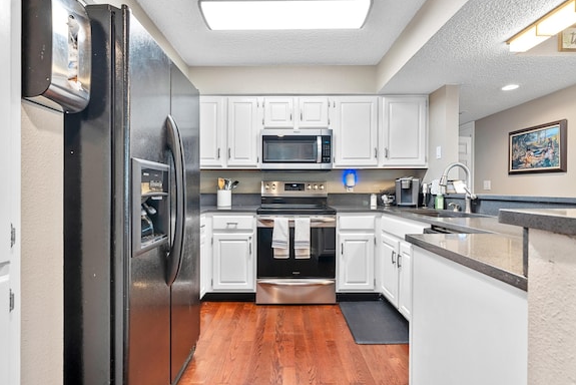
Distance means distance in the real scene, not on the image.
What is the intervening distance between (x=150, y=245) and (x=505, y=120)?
4.67m

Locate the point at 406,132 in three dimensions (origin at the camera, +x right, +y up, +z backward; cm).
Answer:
(125, 63, -322)

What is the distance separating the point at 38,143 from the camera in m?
0.96

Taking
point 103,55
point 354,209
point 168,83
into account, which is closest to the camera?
point 103,55

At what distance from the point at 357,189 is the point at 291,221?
1.08 meters

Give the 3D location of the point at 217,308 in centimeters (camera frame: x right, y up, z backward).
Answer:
(-65, -107, -285)

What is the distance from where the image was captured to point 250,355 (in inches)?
80.0

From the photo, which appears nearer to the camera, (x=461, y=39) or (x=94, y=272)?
(x=94, y=272)

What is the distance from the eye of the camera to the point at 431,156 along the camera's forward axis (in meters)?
3.20

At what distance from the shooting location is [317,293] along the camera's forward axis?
9.55 feet

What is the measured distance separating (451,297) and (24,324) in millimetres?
1243

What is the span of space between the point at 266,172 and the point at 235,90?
957 mm

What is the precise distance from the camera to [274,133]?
3168 millimetres

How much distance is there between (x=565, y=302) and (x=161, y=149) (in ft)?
4.61

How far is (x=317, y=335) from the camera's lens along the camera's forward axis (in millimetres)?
2307

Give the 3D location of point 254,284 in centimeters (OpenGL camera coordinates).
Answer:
(-31, -88, -294)

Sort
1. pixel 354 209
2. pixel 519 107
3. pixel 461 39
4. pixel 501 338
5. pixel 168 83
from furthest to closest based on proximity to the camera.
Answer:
1. pixel 519 107
2. pixel 354 209
3. pixel 461 39
4. pixel 168 83
5. pixel 501 338

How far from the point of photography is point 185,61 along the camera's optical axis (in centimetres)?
324

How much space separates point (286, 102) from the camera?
3.24m

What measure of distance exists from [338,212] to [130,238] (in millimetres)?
2099

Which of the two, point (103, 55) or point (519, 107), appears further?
point (519, 107)

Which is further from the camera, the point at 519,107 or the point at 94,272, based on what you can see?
the point at 519,107

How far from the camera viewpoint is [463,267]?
0.81 m
